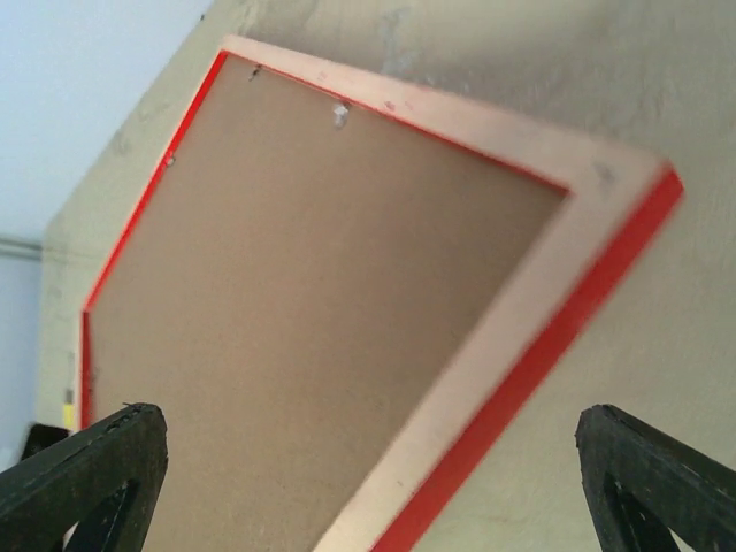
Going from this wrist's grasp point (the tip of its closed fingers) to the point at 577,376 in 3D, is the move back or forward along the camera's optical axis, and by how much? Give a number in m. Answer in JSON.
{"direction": "forward", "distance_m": 0.102}

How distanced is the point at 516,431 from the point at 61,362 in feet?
2.144

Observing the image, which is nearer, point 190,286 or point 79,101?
point 190,286

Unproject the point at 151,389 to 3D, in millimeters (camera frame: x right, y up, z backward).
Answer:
(-163, -87, -336)

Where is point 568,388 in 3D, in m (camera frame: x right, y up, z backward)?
(0.088, -0.051, -0.198)

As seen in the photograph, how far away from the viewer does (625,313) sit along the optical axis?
0.191 m

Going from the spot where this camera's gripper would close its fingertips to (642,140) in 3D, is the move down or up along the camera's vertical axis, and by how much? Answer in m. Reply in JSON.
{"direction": "up", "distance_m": 0.092}

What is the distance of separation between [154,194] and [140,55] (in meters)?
0.196

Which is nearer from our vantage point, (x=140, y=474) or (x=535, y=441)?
(x=140, y=474)

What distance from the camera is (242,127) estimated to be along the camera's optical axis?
1.170 ft

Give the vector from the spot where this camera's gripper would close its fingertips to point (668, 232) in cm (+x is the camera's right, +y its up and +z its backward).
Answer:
(12.5, 5.0, -9.1)

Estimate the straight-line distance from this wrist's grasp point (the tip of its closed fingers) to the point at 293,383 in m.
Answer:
0.130

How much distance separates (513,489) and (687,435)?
74 millimetres

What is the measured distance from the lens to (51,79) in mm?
537

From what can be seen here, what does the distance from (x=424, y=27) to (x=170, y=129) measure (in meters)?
0.343

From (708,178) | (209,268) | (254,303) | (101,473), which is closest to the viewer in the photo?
(101,473)

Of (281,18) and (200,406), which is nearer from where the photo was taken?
(200,406)

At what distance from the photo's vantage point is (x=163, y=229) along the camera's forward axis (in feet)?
1.383

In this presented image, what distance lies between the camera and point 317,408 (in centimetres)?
20.0

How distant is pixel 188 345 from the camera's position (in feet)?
1.028

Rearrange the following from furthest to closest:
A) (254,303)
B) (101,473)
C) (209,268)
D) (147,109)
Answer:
(147,109)
(209,268)
(254,303)
(101,473)

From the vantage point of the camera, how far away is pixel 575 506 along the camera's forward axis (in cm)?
18.8

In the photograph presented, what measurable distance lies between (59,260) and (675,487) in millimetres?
835

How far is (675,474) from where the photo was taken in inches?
2.54

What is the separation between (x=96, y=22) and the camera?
489 mm

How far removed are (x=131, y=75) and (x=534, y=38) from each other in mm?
514

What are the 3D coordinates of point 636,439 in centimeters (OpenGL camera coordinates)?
(4.5, -2.8, -7.4)
